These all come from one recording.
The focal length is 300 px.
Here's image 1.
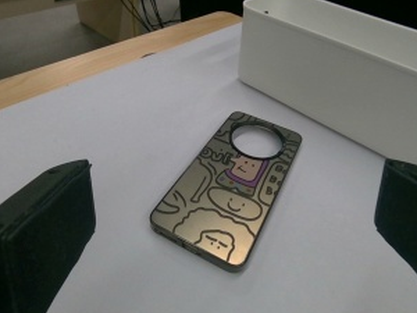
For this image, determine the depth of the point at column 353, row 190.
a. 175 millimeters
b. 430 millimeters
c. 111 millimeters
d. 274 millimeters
d.
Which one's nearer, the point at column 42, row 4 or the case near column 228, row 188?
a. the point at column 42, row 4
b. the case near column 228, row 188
b.
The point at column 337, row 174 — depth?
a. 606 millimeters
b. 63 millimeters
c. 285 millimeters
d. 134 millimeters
c.
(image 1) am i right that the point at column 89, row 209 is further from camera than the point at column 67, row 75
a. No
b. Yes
a.
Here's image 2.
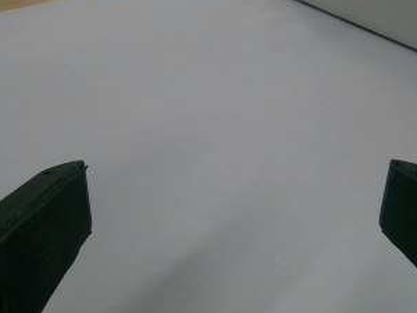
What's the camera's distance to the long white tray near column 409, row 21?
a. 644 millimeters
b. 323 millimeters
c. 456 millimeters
b.
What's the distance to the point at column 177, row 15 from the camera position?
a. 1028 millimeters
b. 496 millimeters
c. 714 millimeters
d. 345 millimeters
d.
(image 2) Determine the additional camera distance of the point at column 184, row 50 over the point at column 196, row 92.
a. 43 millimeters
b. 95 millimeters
a.
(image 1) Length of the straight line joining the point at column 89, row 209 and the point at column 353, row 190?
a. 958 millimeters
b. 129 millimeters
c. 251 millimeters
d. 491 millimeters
c.
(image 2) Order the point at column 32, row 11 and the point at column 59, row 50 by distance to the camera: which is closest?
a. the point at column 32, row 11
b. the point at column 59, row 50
b.
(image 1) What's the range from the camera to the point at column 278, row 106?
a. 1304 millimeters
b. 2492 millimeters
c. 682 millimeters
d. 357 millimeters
d.
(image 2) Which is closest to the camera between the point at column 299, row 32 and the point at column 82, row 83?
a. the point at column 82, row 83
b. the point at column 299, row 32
a.
